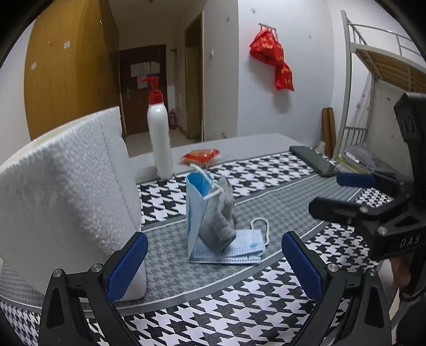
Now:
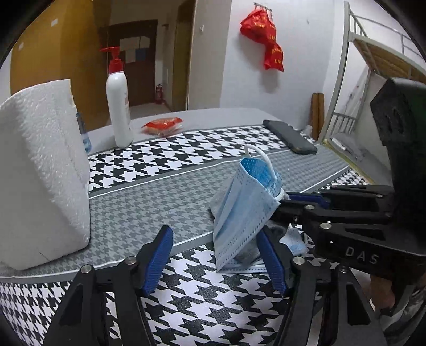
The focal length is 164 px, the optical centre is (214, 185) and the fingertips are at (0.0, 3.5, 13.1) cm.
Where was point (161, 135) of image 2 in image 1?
[203, 166]
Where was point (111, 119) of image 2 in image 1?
[154, 151]
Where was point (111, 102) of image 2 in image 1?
[154, 134]
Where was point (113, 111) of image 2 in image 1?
[156, 143]
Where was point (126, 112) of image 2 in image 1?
[169, 144]
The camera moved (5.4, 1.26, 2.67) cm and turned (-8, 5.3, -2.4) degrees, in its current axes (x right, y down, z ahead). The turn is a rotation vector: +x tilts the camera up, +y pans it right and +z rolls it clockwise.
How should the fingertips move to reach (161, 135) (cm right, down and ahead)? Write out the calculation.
Match in image 1: (203, 166)
Lens distortion: too large to triangulate
Depth by eye: about 32.0 cm
Right of the camera: about -11.1 cm
Down from the camera: about -10.5 cm
From the fingertips = (right, down, depth) - fingertips = (-11.1, -10.5, 32.0) - (0.0, 3.5, 13.1) = (-11.1, -14.0, 18.9) cm
Between the fingers? no
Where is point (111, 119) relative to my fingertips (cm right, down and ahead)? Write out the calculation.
Match in image 1: (154, 151)
Lens distortion: too large to triangulate
Depth by eye: about 23.7 cm
Right of the camera: about -18.5 cm
Down from the camera: about -11.9 cm
From the fingertips = (right, down, depth) - fingertips = (-18.5, -11.9, 23.7) - (0.0, 3.5, 13.1) = (-18.5, -15.4, 10.6) cm
Between the fingers? no
